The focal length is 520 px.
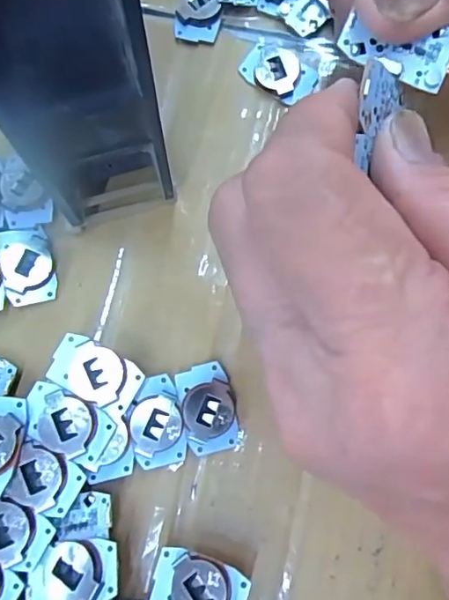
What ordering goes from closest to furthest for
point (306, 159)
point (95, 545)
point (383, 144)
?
point (306, 159)
point (383, 144)
point (95, 545)

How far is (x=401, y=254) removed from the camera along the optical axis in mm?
87

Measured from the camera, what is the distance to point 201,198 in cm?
20.0

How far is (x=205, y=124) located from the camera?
205 millimetres

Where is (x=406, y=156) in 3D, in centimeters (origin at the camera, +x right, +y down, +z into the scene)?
(4.3, -3.4, 12.1)

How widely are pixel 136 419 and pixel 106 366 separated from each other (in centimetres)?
2.1

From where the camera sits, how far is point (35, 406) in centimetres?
17.2

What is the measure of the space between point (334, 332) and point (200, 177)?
0.127 metres

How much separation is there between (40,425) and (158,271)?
66 millimetres

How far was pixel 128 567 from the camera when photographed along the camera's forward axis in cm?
17.7

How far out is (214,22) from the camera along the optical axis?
20.8cm

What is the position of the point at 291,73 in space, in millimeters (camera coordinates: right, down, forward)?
(26, -88, 200)

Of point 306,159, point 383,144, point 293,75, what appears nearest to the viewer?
point 306,159

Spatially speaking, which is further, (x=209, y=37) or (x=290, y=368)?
(x=209, y=37)

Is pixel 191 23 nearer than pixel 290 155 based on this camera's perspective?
No

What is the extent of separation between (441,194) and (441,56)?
0.044 metres

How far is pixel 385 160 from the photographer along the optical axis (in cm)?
12.3

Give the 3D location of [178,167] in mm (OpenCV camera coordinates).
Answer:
(-18, -51, 202)

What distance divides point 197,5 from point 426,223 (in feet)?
0.485

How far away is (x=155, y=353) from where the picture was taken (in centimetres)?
19.0

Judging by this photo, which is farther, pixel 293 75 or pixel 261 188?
pixel 293 75

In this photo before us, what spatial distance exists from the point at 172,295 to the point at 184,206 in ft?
0.113

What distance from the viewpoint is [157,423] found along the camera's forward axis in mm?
178
